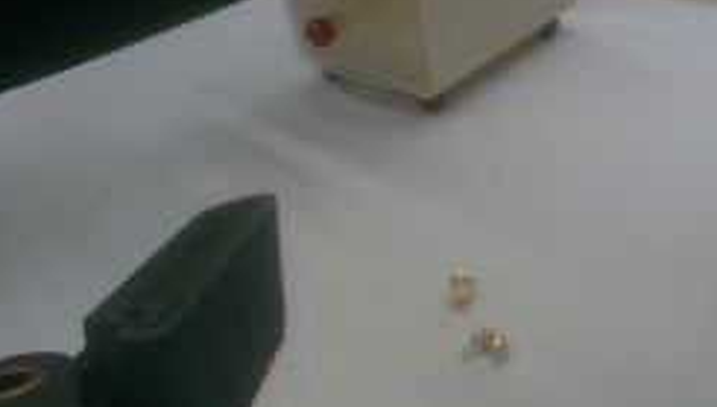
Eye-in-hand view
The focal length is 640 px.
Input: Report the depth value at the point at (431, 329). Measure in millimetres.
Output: The point at (431, 329) sits about 251 millimetres away.
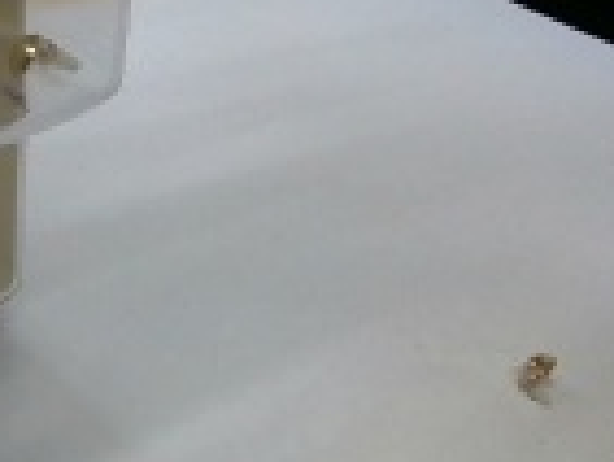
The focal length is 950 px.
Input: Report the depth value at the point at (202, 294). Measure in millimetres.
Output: The point at (202, 294) sits about 347 millimetres away.
